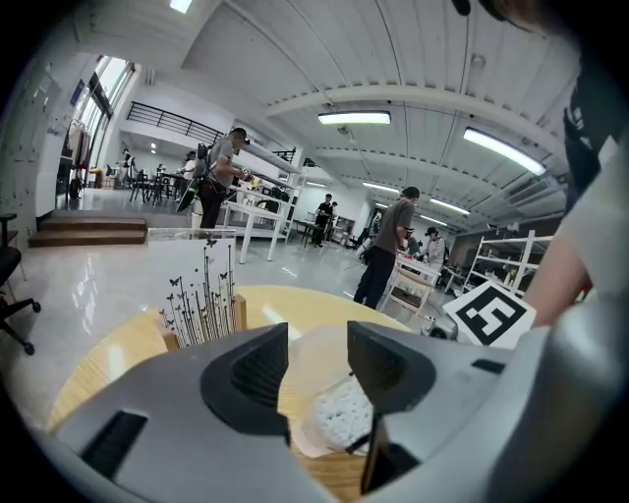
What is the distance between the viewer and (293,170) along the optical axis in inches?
133.61

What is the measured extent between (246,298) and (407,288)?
1.713m

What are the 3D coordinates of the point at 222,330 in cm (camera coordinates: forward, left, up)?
(14.4, 11.1, -9.5)

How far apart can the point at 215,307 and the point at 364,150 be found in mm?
4230

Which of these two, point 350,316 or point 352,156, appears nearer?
point 350,316

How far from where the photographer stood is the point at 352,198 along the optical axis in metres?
4.932

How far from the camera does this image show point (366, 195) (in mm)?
4818

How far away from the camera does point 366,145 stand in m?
2.988

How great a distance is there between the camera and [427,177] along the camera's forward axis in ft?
10.357

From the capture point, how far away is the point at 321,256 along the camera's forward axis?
11.857 ft

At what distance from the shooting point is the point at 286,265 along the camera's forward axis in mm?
2425

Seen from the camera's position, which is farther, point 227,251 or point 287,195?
point 287,195

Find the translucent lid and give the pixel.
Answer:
(312, 345)

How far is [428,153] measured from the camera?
226.2 centimetres

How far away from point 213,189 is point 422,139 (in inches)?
135.15

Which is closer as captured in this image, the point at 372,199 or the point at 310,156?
the point at 310,156

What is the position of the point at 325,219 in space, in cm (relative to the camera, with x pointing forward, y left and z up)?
(435.8, -26.3, 90.7)

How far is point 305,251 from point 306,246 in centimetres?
57.4
